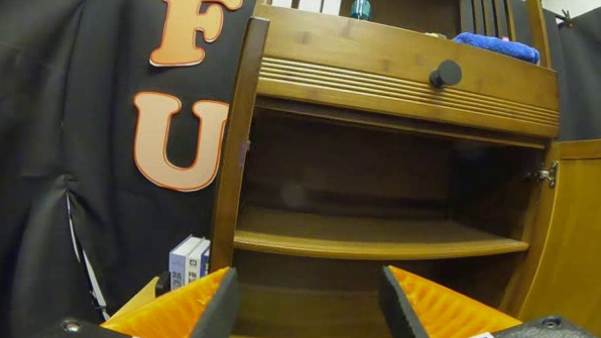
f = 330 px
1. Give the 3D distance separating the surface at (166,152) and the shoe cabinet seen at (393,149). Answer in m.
0.655 metres
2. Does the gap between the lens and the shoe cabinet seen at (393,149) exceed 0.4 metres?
yes
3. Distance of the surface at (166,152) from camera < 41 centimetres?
no
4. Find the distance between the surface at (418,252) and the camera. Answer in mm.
479 millimetres
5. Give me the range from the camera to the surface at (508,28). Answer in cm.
58.6 centimetres
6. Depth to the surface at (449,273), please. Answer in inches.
30.3 inches
